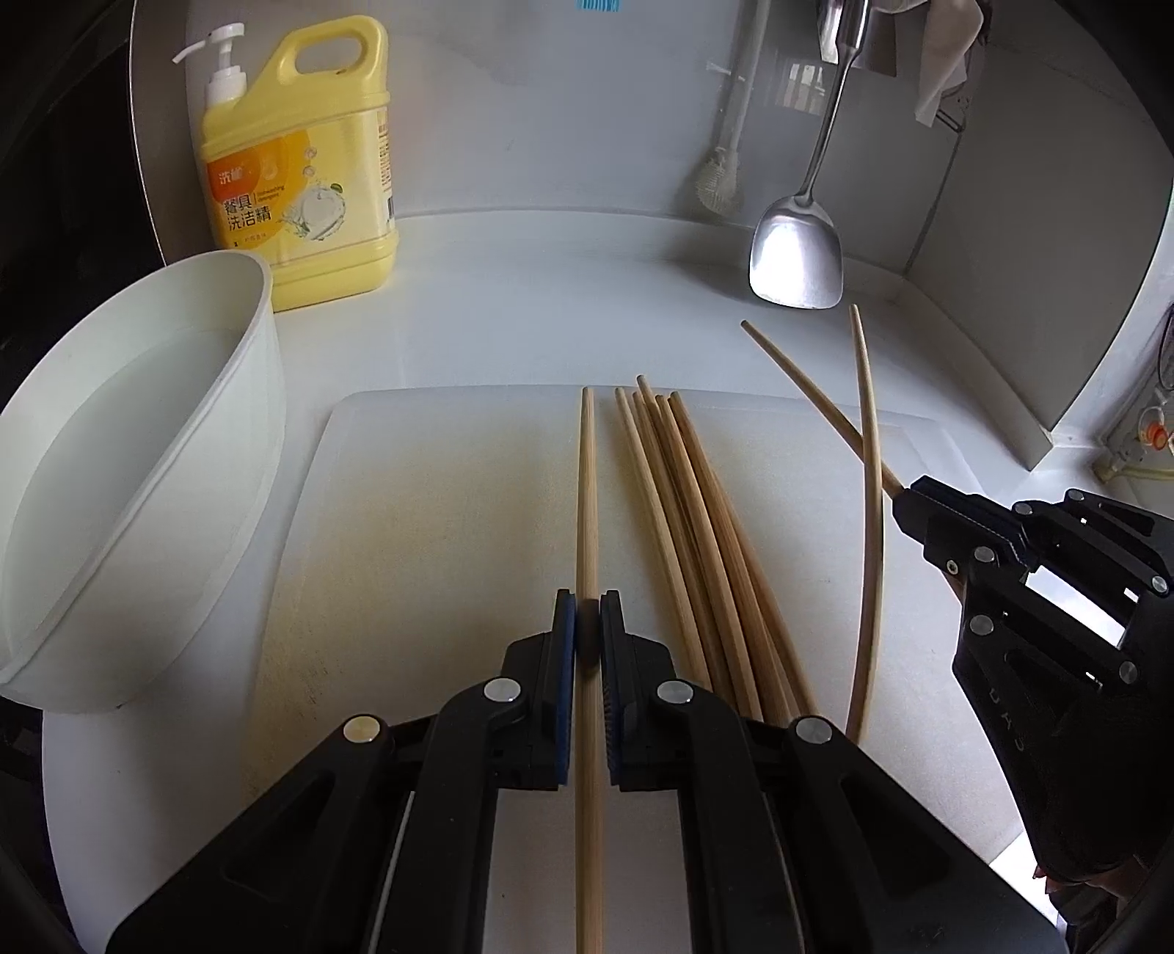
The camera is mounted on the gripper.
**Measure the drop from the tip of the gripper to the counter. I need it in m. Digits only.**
0.030

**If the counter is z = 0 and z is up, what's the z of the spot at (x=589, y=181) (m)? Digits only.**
0.065

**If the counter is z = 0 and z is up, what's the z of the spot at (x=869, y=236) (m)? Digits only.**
0.069

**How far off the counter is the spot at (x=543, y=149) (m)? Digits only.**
0.093

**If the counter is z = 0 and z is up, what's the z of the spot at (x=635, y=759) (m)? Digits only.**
0.077

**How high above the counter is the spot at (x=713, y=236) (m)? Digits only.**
0.028

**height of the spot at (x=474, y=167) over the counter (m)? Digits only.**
0.077

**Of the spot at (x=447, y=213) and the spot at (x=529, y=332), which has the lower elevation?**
spot at (x=529, y=332)

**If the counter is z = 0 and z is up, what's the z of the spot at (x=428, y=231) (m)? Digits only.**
0.023

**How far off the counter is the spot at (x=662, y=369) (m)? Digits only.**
0.000

